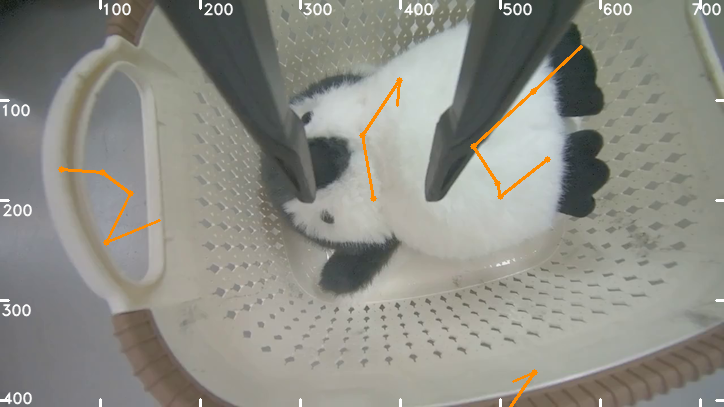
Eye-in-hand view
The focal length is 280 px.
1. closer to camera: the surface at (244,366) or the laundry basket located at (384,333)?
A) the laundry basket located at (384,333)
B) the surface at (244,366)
B)
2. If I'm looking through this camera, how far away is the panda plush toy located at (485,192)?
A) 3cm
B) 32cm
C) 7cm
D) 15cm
D)
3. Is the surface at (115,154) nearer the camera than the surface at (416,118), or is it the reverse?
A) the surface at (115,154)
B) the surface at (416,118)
B)
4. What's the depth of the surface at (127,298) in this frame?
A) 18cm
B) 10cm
B)
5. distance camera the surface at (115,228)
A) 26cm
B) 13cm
A)
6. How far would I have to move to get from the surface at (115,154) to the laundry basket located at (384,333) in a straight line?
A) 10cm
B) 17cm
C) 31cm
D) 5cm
C)
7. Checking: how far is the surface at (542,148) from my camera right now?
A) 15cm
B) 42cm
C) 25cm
A)
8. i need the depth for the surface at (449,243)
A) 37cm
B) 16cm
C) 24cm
B)
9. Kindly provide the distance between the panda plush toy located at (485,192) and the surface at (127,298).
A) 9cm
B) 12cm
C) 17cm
C)
